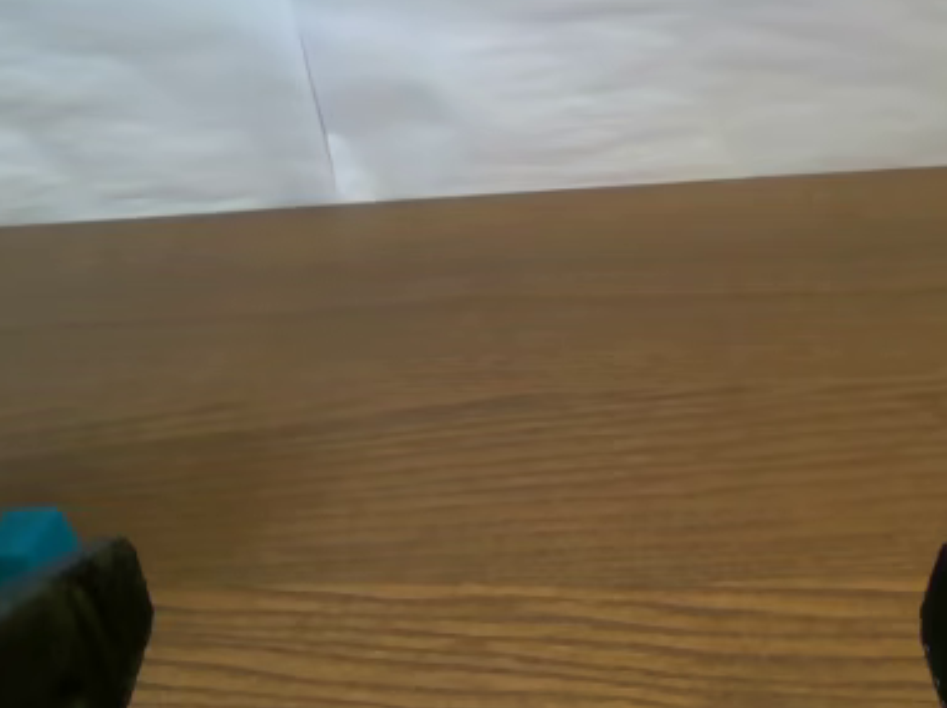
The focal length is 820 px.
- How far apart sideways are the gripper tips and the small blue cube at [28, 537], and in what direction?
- 0.210 m left.
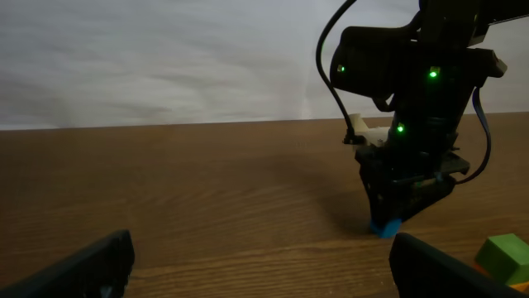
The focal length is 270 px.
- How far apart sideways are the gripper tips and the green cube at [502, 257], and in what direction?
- 0.188 m right.
